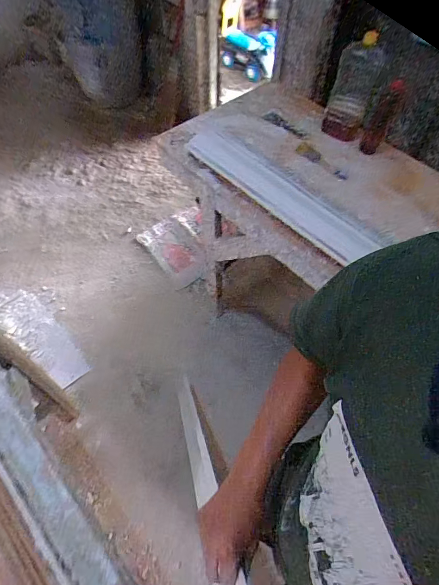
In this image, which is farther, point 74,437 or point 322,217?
point 74,437

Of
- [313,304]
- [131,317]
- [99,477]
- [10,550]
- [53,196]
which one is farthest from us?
[53,196]

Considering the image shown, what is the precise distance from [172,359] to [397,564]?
1.433 metres

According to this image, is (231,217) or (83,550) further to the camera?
(231,217)

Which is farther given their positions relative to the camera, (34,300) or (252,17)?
(252,17)

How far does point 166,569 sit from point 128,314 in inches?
40.37

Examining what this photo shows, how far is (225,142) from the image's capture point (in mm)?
1087

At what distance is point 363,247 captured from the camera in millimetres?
920

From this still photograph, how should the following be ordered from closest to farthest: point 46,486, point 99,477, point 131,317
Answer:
point 46,486 < point 99,477 < point 131,317

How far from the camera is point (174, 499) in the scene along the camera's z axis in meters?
1.392

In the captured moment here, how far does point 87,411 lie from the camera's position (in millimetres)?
1483

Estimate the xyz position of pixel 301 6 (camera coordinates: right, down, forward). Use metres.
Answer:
(0.280, -0.978, 1.227)

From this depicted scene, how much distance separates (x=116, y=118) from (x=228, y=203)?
177.0cm

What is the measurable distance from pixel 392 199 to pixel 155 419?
3.995 feet

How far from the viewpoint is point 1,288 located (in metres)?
1.789

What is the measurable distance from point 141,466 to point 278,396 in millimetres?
1150

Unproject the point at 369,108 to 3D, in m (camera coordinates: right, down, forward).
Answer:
(0.472, -0.579, 1.132)

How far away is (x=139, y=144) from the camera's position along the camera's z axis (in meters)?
2.337

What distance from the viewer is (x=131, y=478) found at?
141.4 centimetres

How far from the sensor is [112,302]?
1.773 metres

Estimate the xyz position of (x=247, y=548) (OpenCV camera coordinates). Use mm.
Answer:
(36, 322, 451)

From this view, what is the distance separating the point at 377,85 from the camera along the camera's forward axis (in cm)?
108.4

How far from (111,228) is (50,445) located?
3.862 ft
